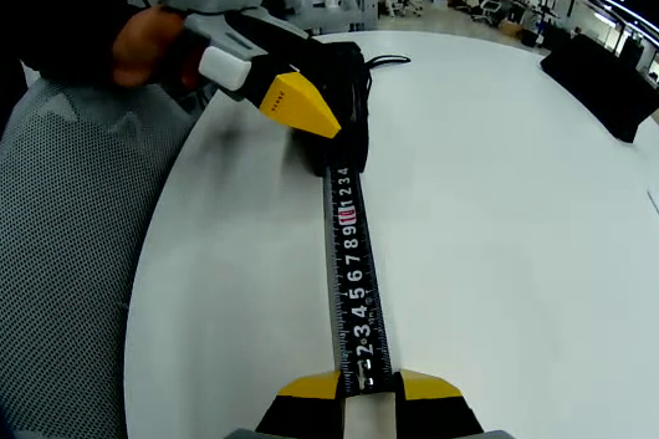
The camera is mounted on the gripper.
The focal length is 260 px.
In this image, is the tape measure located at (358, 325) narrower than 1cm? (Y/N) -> N
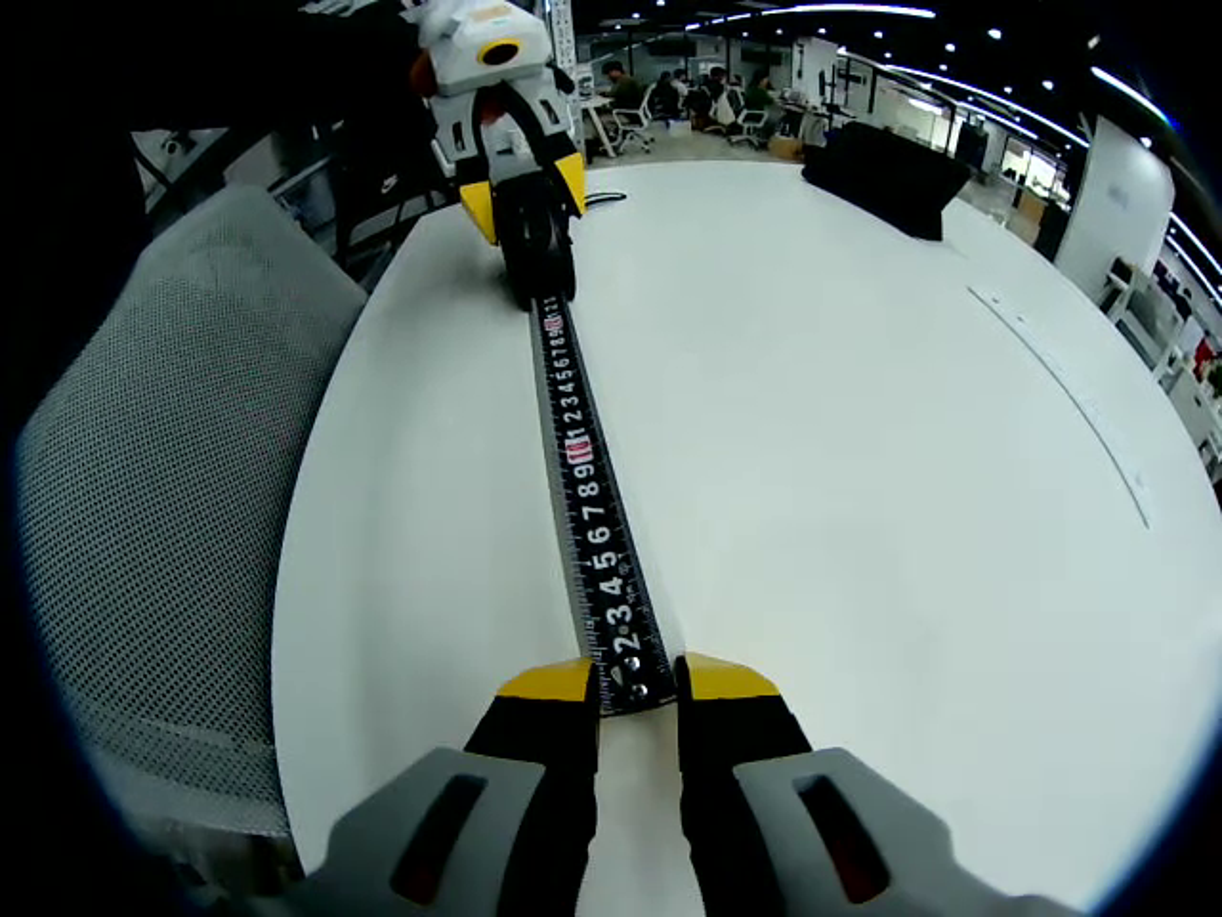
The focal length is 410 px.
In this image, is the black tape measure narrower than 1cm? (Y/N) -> N
